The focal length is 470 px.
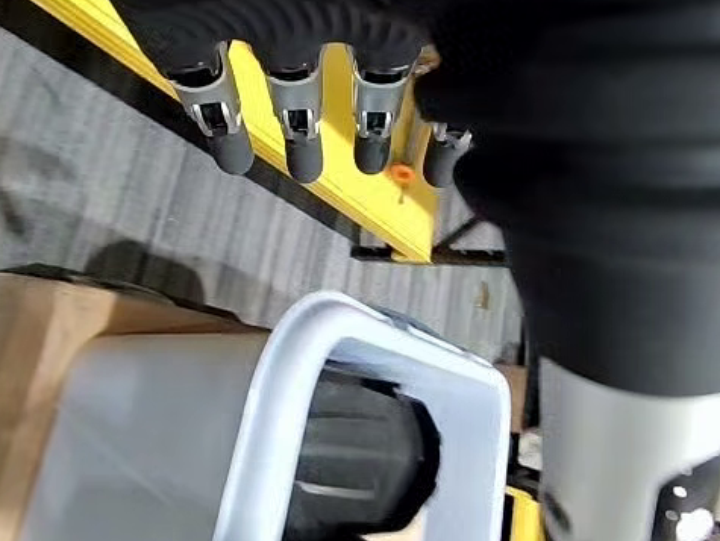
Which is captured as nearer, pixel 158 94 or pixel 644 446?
pixel 644 446

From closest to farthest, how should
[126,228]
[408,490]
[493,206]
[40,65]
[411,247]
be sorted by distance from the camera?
1. [493,206]
2. [408,490]
3. [40,65]
4. [126,228]
5. [411,247]

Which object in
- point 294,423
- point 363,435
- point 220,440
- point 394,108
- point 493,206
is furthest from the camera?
point 363,435

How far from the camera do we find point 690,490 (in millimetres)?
69

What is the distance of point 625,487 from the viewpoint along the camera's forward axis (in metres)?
0.07

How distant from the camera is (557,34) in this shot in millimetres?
50

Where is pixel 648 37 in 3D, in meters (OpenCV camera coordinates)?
(0.027, -0.022, 0.046)

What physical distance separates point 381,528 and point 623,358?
408 mm

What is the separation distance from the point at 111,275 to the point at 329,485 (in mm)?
424

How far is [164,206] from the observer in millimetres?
679

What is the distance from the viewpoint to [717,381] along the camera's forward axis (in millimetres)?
61

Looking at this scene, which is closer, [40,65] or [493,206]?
[493,206]

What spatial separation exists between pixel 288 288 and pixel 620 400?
2.894 ft

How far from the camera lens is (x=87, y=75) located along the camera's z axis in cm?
58.3

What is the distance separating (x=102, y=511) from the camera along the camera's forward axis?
305 millimetres

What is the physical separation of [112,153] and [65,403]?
0.36m

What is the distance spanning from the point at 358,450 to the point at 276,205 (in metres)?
0.60

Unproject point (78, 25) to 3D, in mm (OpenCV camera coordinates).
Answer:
(-257, -224, 418)

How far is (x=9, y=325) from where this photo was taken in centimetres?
42.9

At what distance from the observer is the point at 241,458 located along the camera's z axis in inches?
8.66

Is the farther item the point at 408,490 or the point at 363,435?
the point at 408,490

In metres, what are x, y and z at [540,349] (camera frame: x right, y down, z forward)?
(0.027, 0.012, 0.073)

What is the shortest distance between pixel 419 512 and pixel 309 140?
0.40 meters
